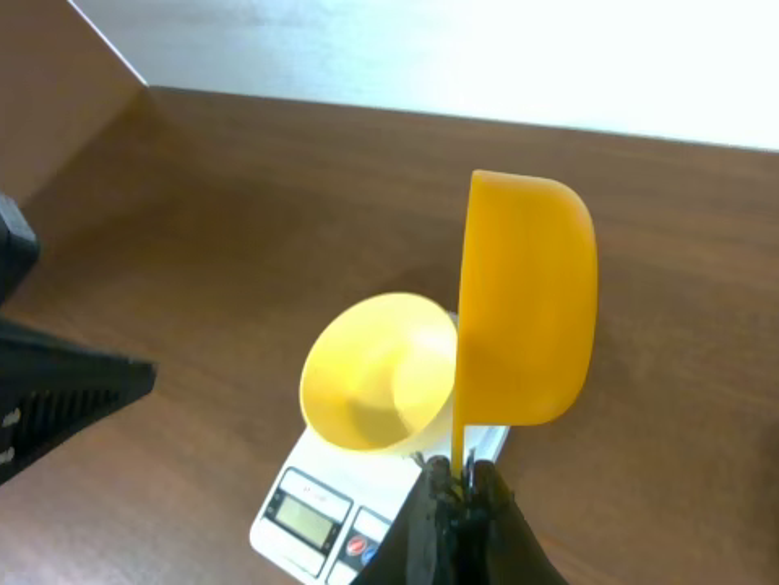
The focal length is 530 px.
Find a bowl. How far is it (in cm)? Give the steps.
Location: (377, 382)
Endpoints: (371, 453), (383, 294)
Span in pixels = √((383 − 371)² + (453 − 294)²) = 159 px
Actual span ≈ 11.4 cm
Distance from the camera = focal length × actual span ÷ span in pixels = 530 × 11.4 ÷ 159 = 38.0 cm
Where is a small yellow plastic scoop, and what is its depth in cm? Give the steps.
Location: (528, 299)
Endpoints: (519, 424), (537, 178)
Span in pixels = √((537 − 519)² + (424 − 178)²) = 247 px
Actual span ≈ 4.9 cm
Distance from the camera = focal length × actual span ÷ span in pixels = 530 × 4.9 ÷ 247 = 10.5 cm
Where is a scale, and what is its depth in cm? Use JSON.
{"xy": [336, 496], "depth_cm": 38.6}
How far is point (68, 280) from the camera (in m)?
0.676
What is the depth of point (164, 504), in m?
0.450
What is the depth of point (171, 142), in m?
0.805
